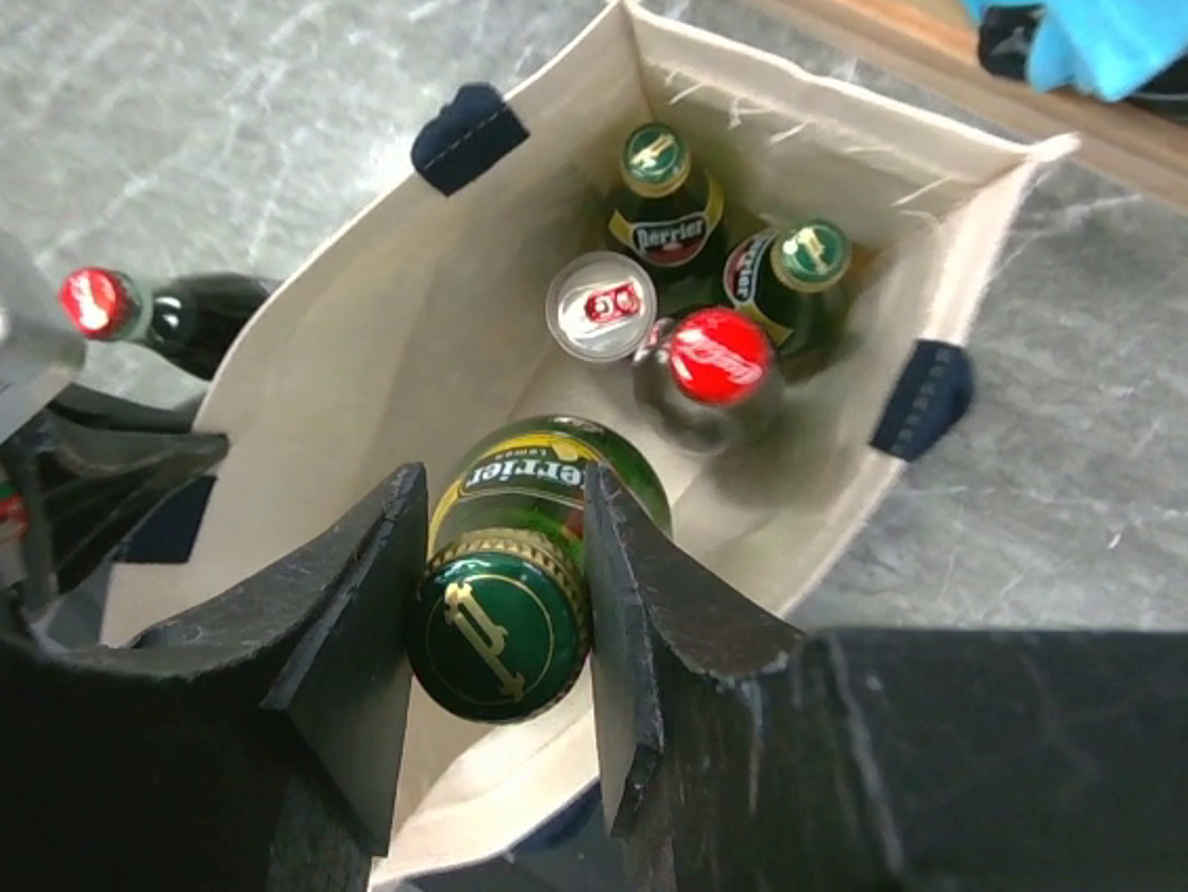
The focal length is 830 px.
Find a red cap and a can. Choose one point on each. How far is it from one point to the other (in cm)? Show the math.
Red cap: pixel (718, 351), depth: about 22.7 cm
Can: pixel (603, 294), depth: about 38.6 cm
Difference in the image plane: about 3.7 cm
Depth difference = 38.6 - 22.7 = 15.9 cm
Total distance = sqrt(difference in the image plane^2 + depth difference^2) = sqrt(3.7^2 + 15.9^2) = 16.3 cm
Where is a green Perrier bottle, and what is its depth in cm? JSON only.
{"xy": [668, 200], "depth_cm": 36.8}
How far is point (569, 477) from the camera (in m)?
0.160
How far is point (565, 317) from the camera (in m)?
0.390
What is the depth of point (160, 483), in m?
0.284
